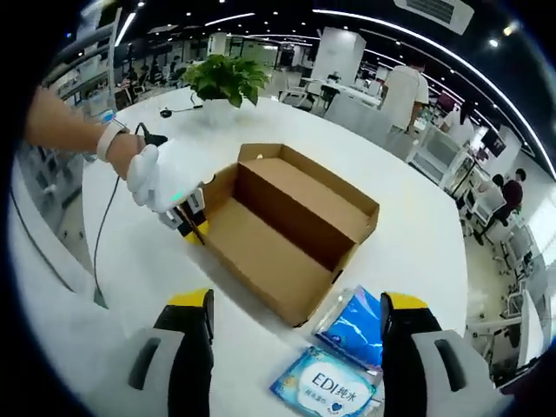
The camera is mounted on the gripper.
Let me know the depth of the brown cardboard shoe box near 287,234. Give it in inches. Around 14.8in.
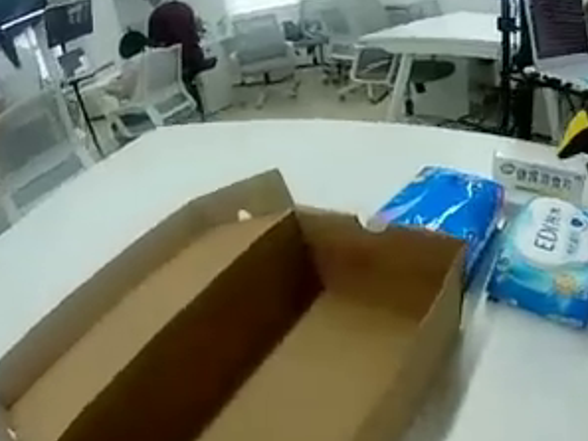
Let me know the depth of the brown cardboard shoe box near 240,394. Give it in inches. Around 12.3in.
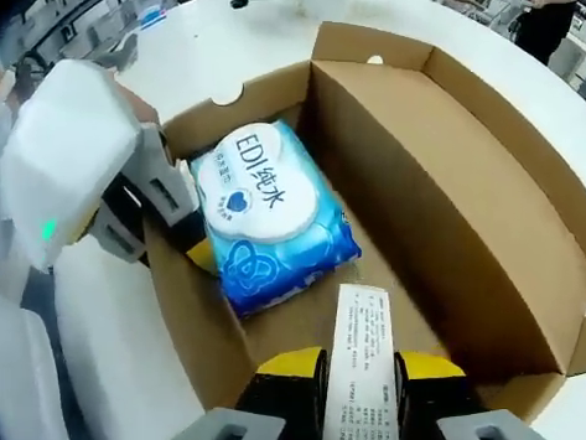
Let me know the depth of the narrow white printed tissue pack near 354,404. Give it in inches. Around 2.8in.
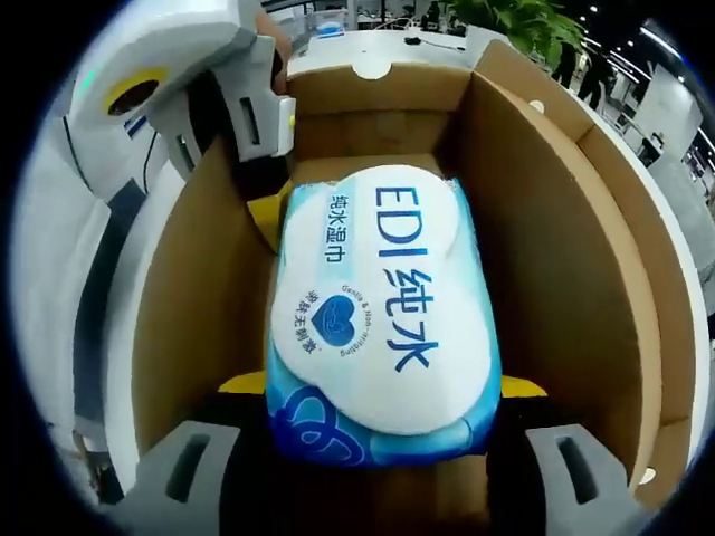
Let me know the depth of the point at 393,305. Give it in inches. Around 2.9in.
